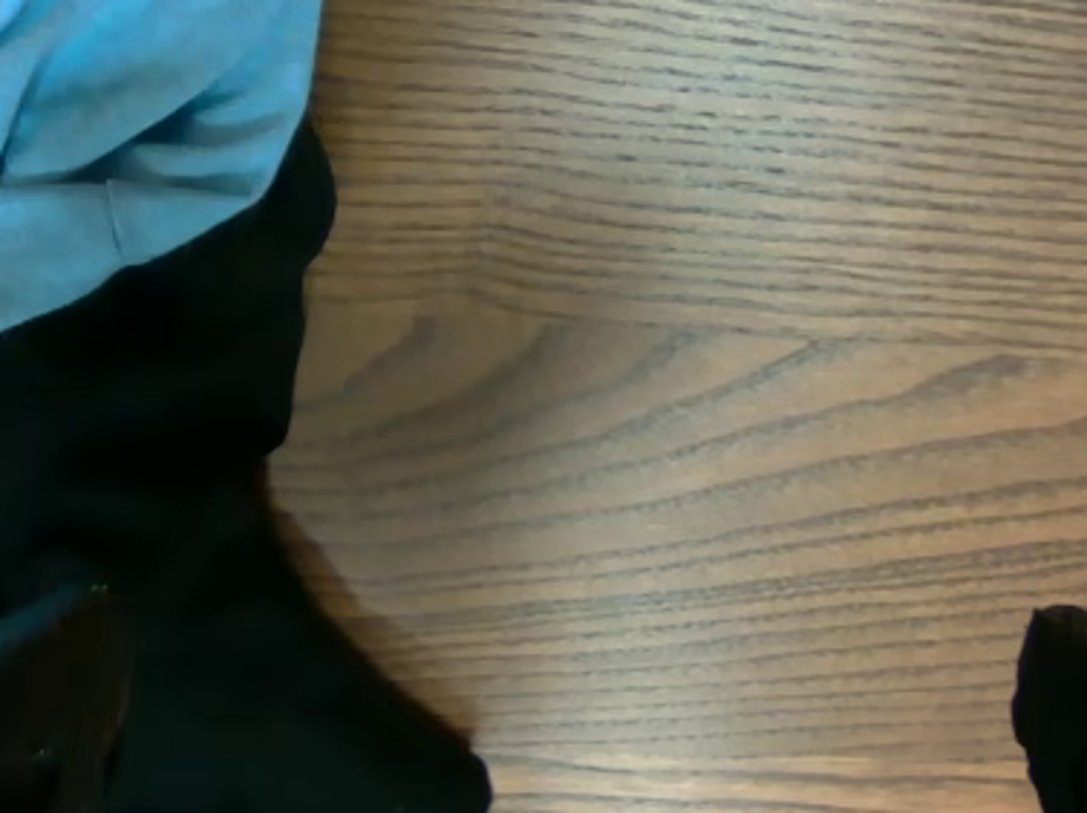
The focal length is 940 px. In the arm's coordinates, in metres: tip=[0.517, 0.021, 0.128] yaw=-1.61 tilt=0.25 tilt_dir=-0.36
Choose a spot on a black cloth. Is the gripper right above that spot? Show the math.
Black cloth: at (70, 474)
Where the gripper would land: (527, 331)
Offset right in the picture ≈ -0.097 m
Offset up in the picture ≈ -0.024 m
Picture right, in the arm's axes = (cos(yaw), sin(yaw)) = (cos(-1.61), sin(-1.61)) = (-0.039, -0.999)
Picture up, in the arm's axes = (-sin(yaw), cos(yaw)) = (0.999, -0.039)
Move = offset right × picture right + offset up × picture up = -0.097 × (-0.039, -0.999) + (-0.024) × (0.999, -0.039) = (-0.020, 0.098) m
New position = tip + move = (0.517, 0.021) + (-0.020, 0.098) = (0.497, 0.119) m
Distance to move = √((-0.020)² + 0.098²) = 0.100 m
Lined up (within 0.02 m)? 0.100 ≥ 0.02, so no
